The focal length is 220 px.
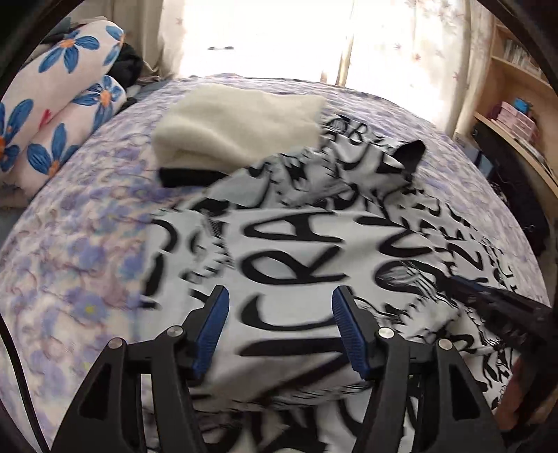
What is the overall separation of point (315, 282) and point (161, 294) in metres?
0.151

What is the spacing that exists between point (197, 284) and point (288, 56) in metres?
1.235

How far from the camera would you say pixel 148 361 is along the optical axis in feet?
0.198

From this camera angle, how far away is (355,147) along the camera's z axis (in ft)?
1.039

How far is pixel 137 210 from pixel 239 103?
242 mm

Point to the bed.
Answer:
(80, 265)

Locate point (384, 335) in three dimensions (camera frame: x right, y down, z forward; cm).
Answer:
(4.1, 3.9, 7.0)

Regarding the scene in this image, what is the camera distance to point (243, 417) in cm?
12.4

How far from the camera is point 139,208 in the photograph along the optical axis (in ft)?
0.866

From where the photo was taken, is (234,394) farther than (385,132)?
No

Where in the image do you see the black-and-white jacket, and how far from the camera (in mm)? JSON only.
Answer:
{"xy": [314, 250], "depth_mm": 231}

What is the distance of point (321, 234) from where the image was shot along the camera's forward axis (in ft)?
0.802

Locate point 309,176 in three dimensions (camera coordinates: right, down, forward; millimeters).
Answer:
(41, -78, 267)

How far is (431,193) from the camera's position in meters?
0.388

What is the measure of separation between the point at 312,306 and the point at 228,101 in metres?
0.338

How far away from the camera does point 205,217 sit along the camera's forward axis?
245 millimetres

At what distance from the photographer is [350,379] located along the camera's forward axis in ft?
0.454

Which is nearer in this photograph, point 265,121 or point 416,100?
point 265,121

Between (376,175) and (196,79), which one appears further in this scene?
(196,79)
